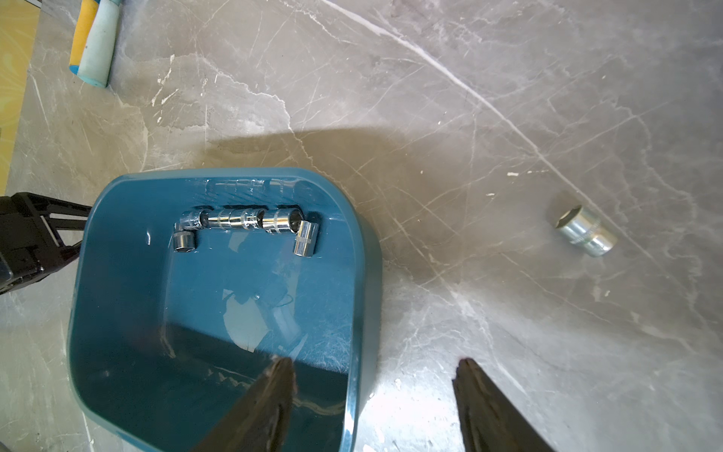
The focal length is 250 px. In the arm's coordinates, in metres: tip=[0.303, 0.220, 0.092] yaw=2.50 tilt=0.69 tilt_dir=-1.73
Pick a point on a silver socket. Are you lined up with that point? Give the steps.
Silver socket: at (581, 226)
Going straight down, the gripper lands at: (411, 323)
Gap right in the image ≈ 0.094 m
Gap up in the image ≈ 0.058 m
Image right, in the arm's axes = (cos(yaw), sin(yaw)) = (cos(2.50), sin(2.50)) = (-0.801, 0.598)
Image up, in the arm's axes = (-sin(yaw), cos(yaw)) = (-0.598, -0.801)
Move = gap right · image right + gap up · image up = 0.094 · (-0.801, 0.598) + 0.058 · (-0.598, -0.801) = (-0.110, 0.010) m
Goal = tip + move = (0.303, 0.220) + (-0.110, 0.010) = (0.193, 0.230) m
Distance to move = √((-0.110)² + 0.010²) = 0.110 m
Lined up (within 0.02 m)? 0.110 ≥ 0.02, so no
